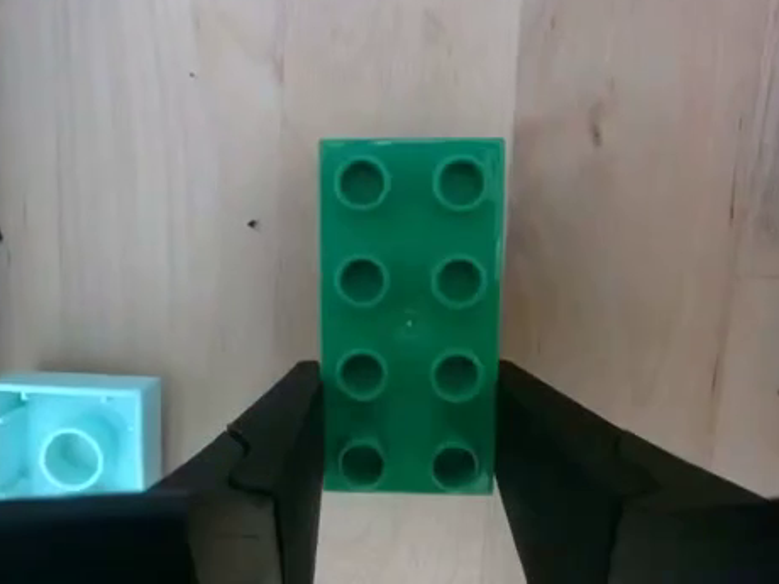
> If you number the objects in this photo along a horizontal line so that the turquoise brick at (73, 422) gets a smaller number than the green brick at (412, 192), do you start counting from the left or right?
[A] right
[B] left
B
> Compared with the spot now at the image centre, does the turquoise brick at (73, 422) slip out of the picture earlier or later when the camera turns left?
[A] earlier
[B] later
B
